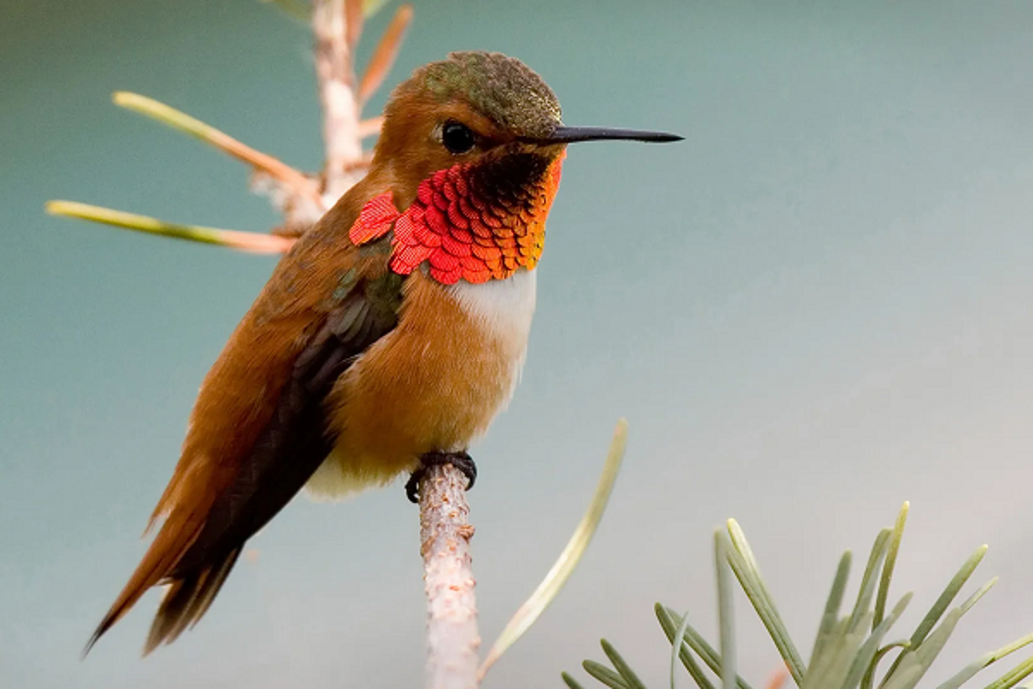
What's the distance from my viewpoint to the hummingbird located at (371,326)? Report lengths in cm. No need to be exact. Roughly 16 centimetres.
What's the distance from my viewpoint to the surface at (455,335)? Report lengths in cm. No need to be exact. It's about 16 centimetres away.
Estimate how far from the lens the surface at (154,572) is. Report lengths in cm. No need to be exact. Its depth is about 15 centimetres.
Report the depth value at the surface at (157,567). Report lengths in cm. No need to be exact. Approximately 15 centimetres.
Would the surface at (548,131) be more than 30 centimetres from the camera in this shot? No.
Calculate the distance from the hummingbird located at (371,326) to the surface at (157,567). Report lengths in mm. Just about 31 millimetres.
